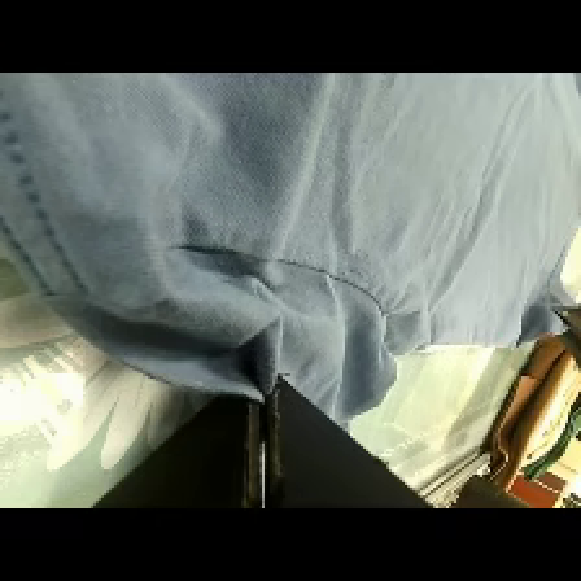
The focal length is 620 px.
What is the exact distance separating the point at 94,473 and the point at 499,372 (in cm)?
53.5

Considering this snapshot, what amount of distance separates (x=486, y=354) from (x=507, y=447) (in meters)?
0.272

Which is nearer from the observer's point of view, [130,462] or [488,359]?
[130,462]

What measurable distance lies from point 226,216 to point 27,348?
58mm

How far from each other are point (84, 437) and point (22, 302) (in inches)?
1.99

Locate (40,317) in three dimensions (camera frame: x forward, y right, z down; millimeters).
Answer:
(140, -52, 4)

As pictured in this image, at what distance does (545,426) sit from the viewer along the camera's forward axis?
0.783m

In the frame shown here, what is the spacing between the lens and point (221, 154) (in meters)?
0.157

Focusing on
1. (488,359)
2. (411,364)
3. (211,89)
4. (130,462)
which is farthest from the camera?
(488,359)

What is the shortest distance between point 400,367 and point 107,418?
226mm

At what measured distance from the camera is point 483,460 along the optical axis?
2.374 feet

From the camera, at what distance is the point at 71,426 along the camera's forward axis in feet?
0.534

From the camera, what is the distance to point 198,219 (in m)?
0.152

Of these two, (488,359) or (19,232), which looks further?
(488,359)

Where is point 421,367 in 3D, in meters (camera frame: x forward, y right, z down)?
(0.399, 0.097, 0.043)

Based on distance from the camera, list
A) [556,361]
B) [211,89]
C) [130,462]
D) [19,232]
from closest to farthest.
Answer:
[19,232] < [211,89] < [130,462] < [556,361]

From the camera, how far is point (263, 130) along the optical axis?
0.535ft

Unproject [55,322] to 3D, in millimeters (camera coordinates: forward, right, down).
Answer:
(144, -50, 5)

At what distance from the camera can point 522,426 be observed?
758mm

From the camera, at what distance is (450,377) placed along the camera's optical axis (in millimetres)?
472

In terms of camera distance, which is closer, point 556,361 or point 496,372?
point 496,372

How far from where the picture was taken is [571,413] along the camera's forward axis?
1285mm
